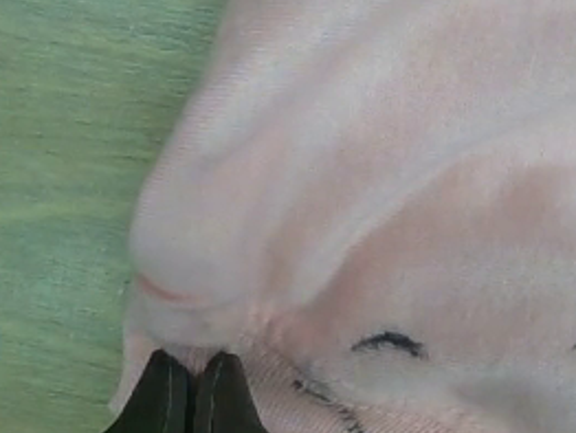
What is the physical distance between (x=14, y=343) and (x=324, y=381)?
0.06 metres

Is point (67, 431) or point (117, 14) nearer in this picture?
point (117, 14)

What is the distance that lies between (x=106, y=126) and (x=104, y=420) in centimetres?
5.5

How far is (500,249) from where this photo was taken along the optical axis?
0.491 feet

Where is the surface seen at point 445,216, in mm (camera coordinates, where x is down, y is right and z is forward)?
(0, 27, 149)

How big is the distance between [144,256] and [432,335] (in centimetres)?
5.2

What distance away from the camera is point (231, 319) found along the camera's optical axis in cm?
15.4

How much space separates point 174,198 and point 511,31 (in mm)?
60

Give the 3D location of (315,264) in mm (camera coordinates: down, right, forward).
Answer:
(9, 5, 151)

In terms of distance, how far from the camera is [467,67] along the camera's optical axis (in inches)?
5.56

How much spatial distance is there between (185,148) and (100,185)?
0.66 inches

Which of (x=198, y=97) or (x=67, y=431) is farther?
(x=67, y=431)

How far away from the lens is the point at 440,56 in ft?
0.46

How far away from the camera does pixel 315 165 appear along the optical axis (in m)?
0.14

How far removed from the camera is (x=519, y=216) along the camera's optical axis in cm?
14.8

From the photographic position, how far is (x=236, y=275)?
0.15m

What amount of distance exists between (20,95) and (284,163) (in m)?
0.04

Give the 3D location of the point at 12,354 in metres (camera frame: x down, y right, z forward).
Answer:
(0.025, -0.050, 0.153)

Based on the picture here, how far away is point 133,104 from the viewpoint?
0.14 metres

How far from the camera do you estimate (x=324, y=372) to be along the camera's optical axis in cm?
15.6
